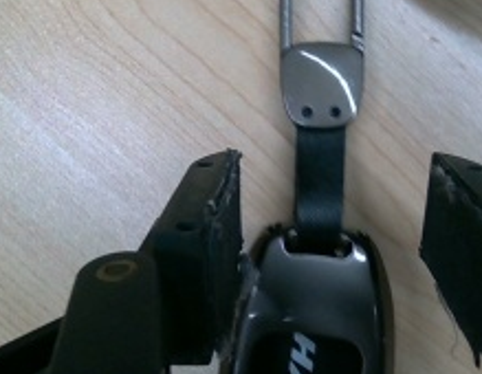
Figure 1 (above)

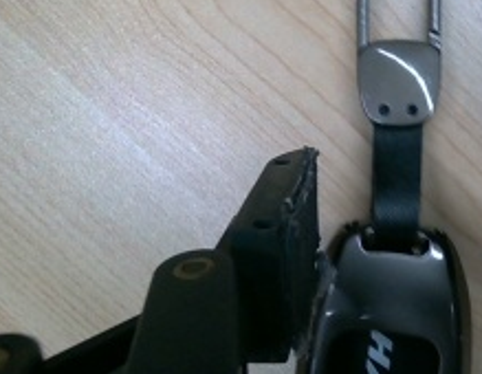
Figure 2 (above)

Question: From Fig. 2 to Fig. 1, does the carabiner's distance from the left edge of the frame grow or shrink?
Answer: shrink

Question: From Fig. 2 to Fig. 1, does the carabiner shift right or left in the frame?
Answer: left

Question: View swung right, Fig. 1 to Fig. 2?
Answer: no

